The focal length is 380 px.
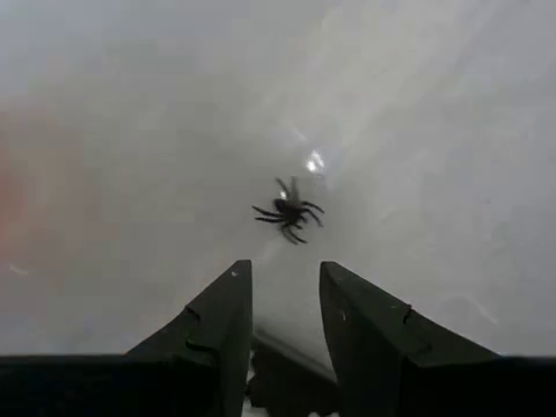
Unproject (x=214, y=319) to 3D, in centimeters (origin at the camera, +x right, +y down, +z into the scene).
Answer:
(-1.2, 2.1, 6.9)

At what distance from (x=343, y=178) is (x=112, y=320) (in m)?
0.140

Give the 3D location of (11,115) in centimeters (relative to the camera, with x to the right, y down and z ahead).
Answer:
(-12.6, -4.4, 16.8)

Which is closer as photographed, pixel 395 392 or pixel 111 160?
pixel 395 392

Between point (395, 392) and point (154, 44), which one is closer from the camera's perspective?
point (395, 392)

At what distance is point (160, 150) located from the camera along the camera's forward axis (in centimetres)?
18.1

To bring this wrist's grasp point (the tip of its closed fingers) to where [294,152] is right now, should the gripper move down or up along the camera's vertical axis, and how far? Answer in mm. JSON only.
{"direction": "up", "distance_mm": 49}

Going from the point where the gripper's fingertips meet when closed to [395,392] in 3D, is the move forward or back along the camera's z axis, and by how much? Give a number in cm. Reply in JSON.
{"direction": "back", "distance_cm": 4.7}

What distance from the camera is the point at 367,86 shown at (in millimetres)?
192

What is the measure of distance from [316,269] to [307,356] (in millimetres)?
50

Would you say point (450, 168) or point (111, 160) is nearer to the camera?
point (111, 160)

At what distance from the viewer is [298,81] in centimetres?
18.6

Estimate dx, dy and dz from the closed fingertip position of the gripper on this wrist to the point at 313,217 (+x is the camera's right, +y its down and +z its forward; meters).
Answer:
(0.015, -0.016, 0.087)

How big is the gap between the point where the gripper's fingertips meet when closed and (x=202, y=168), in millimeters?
94

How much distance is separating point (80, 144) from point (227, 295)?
13.6 centimetres

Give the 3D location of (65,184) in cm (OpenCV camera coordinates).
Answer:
(-10.4, -1.2, 17.6)

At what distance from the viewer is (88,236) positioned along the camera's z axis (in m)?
0.181

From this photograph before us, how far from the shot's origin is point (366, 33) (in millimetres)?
188

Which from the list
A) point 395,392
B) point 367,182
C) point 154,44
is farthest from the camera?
point 367,182

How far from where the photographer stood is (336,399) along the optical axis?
0.206 metres

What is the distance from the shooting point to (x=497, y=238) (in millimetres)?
215

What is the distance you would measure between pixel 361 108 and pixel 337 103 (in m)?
0.013

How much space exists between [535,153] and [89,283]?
0.246 m

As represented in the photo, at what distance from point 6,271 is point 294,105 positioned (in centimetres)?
16.6

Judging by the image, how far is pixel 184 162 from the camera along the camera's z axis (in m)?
0.183

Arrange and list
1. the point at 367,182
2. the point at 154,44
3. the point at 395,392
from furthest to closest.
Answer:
the point at 367,182, the point at 154,44, the point at 395,392

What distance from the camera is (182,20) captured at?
17.4 centimetres
